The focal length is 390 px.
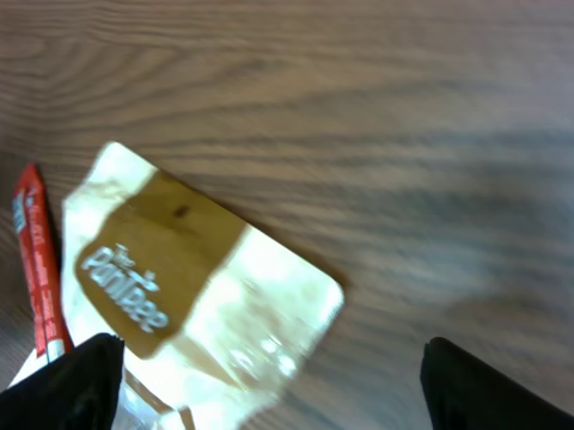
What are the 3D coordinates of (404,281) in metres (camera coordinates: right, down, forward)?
(0.041, 0.023, 0.137)

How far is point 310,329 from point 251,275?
0.095ft

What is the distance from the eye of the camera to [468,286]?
127 mm

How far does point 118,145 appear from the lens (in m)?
0.210

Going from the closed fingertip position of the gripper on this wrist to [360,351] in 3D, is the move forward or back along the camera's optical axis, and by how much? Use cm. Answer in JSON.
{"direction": "forward", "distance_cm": 4.8}

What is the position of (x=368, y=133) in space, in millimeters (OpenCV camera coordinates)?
(31, -31, 146)

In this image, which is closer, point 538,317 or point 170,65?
point 538,317

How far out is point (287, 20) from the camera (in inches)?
6.55

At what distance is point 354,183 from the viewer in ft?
0.485

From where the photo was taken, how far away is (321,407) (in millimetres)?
149

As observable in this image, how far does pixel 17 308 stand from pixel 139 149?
149mm

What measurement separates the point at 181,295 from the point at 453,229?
102 mm

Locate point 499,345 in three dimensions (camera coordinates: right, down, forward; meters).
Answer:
(0.066, 0.041, 0.122)

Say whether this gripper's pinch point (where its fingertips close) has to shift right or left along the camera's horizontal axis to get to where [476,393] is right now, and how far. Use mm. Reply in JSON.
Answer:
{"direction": "right", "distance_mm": 38}

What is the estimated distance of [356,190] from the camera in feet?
0.483

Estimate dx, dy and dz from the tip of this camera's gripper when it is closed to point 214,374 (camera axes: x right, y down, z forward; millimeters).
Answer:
(-22, 22, 43)

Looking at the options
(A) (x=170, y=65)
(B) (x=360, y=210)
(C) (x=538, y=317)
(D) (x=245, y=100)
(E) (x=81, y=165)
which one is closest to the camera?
(C) (x=538, y=317)

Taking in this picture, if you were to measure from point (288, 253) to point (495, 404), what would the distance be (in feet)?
0.286

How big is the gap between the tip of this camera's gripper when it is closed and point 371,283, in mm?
59

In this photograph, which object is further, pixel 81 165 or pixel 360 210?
pixel 81 165

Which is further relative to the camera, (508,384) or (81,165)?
(81,165)

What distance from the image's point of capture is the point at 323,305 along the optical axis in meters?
0.135

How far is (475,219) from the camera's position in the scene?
0.128 meters

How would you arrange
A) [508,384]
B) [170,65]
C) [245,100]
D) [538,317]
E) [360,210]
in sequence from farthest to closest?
[170,65], [245,100], [360,210], [538,317], [508,384]

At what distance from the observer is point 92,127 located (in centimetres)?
22.6

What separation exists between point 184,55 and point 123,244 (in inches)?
3.90

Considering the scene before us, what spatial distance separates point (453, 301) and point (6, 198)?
0.294 metres
